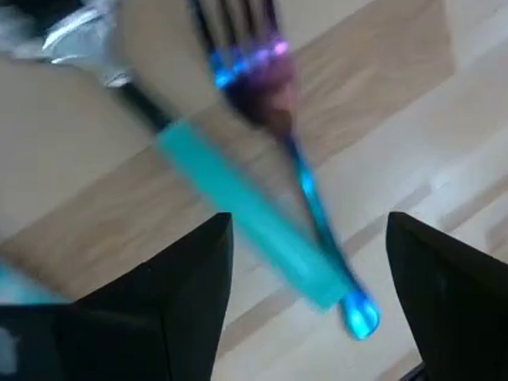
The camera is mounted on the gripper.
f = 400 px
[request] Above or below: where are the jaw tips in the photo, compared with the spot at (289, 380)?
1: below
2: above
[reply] 2
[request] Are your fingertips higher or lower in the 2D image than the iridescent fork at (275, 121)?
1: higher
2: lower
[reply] 2
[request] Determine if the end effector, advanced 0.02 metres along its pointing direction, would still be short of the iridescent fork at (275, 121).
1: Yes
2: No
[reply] 1
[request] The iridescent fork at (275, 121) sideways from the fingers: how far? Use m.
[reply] 0.011 metres to the left
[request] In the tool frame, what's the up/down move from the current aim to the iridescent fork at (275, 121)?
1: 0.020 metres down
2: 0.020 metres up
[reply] 2
